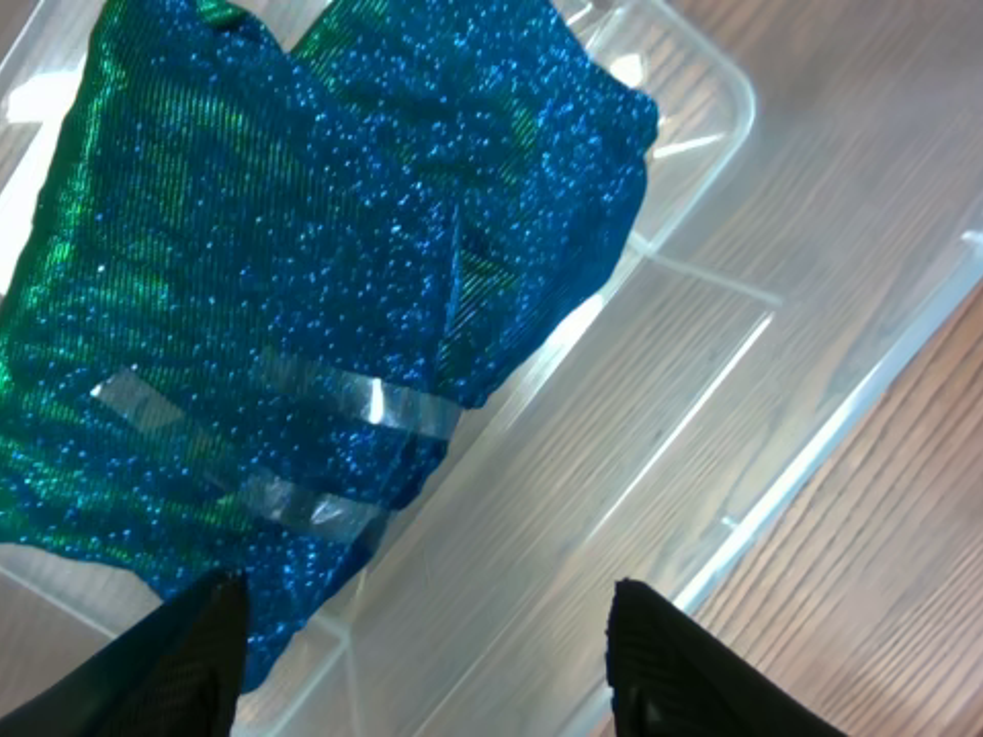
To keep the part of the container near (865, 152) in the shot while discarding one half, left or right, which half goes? left
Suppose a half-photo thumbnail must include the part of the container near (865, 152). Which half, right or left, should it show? right
